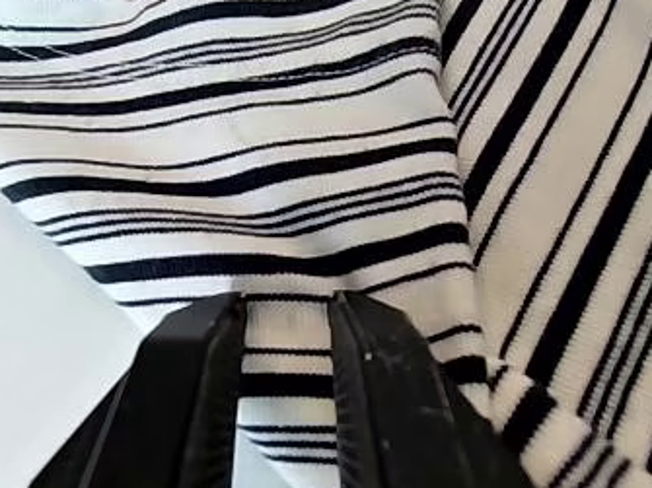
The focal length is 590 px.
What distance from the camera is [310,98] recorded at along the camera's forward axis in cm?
12.2

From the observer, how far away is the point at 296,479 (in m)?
0.097

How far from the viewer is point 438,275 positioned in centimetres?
10.5

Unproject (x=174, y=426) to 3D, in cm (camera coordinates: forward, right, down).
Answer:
(6.1, -1.6, 2.0)

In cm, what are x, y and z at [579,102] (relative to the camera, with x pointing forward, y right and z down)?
(12.3, 5.1, -2.8)

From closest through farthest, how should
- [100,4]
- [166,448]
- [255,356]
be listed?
1. [166,448]
2. [255,356]
3. [100,4]

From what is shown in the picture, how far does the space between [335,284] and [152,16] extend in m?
0.078

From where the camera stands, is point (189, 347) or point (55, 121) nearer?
point (189, 347)

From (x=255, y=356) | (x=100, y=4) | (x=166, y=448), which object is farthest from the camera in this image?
(x=100, y=4)

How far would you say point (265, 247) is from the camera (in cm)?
11.0

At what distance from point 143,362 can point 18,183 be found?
0.077 metres

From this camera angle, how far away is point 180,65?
0.131 m

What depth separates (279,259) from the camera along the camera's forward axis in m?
0.109

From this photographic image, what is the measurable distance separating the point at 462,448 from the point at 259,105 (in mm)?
85

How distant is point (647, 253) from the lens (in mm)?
108

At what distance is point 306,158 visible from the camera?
11.6 cm

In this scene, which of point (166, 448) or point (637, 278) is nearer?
point (166, 448)

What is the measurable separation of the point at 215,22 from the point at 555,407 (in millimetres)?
105

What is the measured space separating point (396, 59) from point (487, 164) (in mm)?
29

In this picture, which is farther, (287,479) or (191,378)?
(287,479)

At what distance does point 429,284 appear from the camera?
104 millimetres

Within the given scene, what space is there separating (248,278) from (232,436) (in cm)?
3.5

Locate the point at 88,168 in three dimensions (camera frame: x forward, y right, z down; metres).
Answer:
(0.124, -0.050, -0.016)
